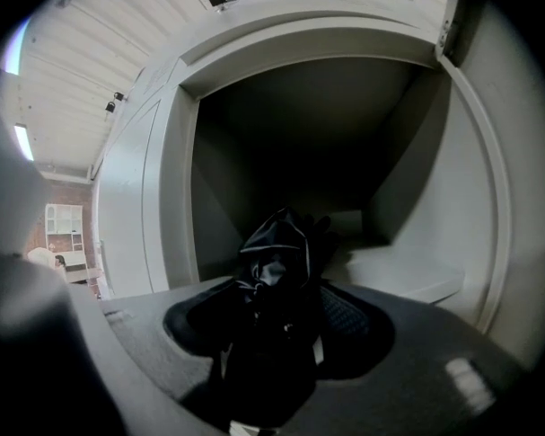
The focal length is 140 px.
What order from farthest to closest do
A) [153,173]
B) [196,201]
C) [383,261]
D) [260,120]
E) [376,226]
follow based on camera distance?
1. [376,226]
2. [260,120]
3. [383,261]
4. [196,201]
5. [153,173]

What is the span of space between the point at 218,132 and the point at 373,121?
11.15 inches

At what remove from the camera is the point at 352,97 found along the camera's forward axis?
0.14 m

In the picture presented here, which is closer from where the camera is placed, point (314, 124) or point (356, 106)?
point (356, 106)

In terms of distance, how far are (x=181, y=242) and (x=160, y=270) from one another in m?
0.03

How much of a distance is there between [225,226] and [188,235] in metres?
0.10

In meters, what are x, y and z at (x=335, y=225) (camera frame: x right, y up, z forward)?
(0.208, -0.025, 0.426)

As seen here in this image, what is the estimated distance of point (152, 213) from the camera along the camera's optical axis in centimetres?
8.4

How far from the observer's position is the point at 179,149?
93 millimetres

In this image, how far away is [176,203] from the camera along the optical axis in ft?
0.30

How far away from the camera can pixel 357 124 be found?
20.3cm

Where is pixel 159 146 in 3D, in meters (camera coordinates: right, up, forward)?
(-0.091, 0.056, 0.082)

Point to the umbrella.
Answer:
(276, 255)

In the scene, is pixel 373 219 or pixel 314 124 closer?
pixel 314 124

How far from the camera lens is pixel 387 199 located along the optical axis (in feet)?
0.78

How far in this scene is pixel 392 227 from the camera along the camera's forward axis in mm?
223

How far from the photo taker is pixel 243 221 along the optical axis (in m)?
0.25

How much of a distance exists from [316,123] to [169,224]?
0.27 meters

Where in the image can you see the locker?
(415,283)
